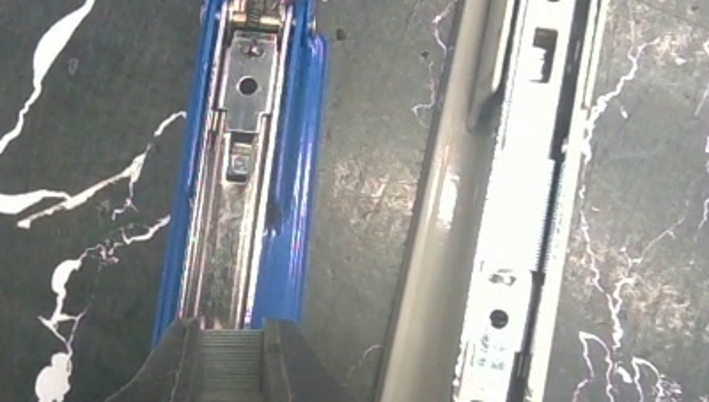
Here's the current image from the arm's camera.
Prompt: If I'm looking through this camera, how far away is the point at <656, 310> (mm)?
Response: 190 millimeters

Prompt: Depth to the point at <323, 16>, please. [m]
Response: 0.20 meters

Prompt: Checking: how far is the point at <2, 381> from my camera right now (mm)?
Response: 180 millimeters

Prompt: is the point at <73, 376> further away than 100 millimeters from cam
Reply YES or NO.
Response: YES

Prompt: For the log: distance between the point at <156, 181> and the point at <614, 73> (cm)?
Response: 11 centimeters

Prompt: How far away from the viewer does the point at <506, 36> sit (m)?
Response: 0.17 meters

